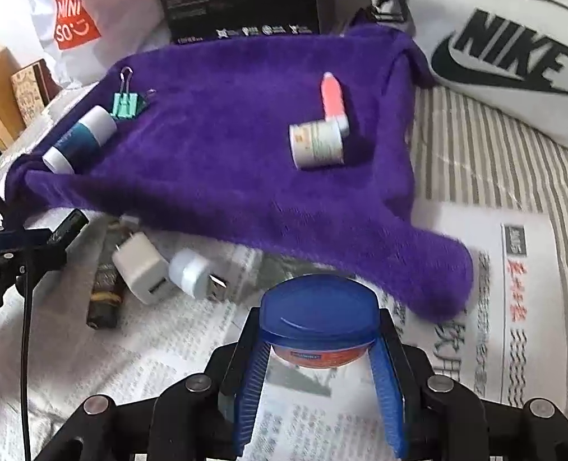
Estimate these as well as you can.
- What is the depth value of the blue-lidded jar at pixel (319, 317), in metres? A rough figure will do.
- Approximately 0.10 metres
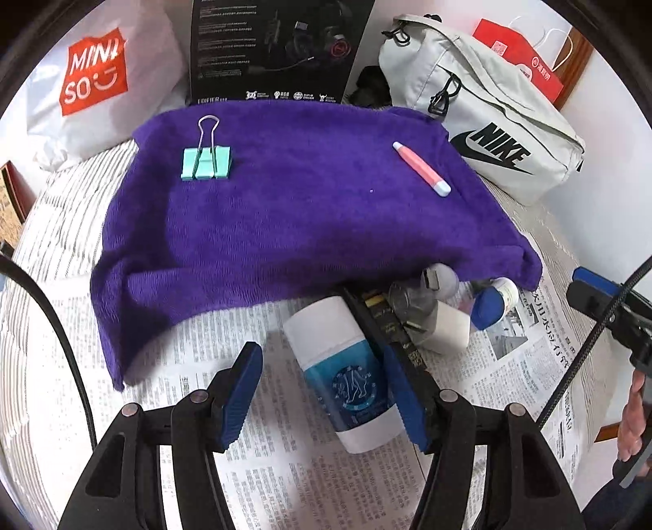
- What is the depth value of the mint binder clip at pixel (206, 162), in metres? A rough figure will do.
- Approximately 0.17 metres
